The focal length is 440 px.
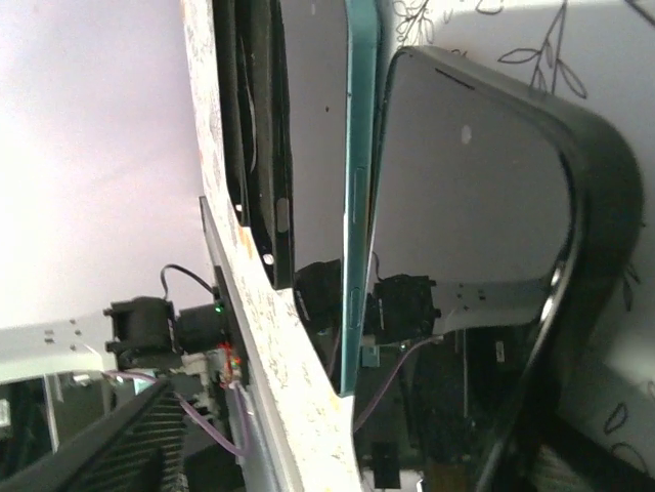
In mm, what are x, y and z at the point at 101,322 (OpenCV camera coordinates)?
(-276, 93, 534)

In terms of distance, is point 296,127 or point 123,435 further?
point 296,127

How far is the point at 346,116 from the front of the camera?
11.8 cm

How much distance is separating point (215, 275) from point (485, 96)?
64.0 cm

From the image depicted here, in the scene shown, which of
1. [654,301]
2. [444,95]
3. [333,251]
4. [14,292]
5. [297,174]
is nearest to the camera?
[654,301]

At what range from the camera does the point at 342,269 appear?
14.4 centimetres

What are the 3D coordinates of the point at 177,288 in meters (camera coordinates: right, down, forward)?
(-0.313, 0.089, 0.916)

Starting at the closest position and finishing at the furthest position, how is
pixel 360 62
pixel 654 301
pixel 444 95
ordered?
pixel 654 301 → pixel 444 95 → pixel 360 62

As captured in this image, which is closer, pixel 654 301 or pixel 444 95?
pixel 654 301

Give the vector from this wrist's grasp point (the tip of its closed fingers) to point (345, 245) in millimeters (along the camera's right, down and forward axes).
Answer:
(4, -35, 43)

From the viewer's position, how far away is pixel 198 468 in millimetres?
1538

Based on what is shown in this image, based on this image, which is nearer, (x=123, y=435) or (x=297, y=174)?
(x=123, y=435)

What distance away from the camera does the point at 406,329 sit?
10.9cm

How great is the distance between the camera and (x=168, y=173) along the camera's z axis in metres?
0.787

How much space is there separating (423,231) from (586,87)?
4.1 cm

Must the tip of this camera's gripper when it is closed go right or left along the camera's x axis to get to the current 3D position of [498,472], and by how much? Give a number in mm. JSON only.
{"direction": "right", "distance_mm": 30}

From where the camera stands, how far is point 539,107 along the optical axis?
0.062 meters

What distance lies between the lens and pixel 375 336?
130 mm

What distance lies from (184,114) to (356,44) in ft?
2.310

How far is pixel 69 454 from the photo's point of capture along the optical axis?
0.206ft

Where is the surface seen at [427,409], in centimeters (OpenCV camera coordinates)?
(2.4, 3.9, 10.4)

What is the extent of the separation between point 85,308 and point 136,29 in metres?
0.530

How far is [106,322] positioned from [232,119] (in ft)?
1.138

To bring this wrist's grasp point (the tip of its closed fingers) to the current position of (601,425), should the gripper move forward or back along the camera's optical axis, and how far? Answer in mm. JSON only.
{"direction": "back", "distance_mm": 25}

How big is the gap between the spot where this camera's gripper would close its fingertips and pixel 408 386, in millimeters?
26

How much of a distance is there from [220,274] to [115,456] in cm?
59.6

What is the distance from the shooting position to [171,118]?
740 mm
